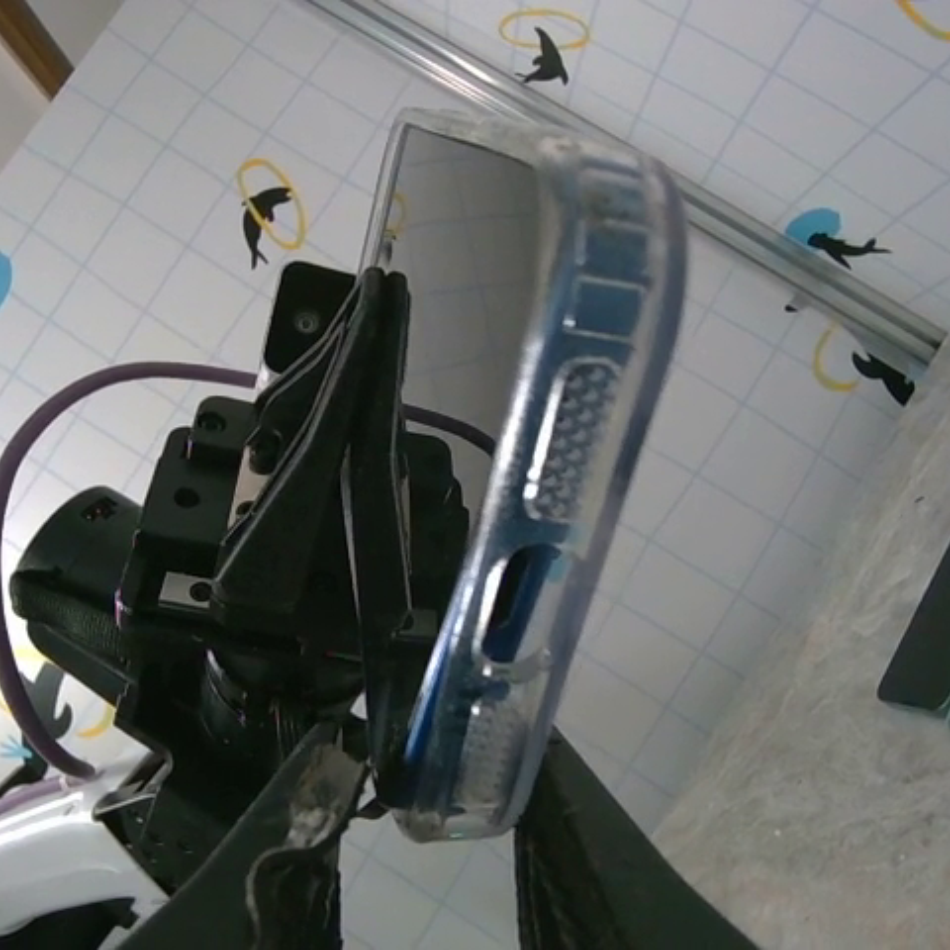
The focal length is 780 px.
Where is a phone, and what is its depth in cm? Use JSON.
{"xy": [547, 361], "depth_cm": 6.2}
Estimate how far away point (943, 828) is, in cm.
40.0
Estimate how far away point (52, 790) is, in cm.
38.8
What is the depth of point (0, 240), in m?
0.84
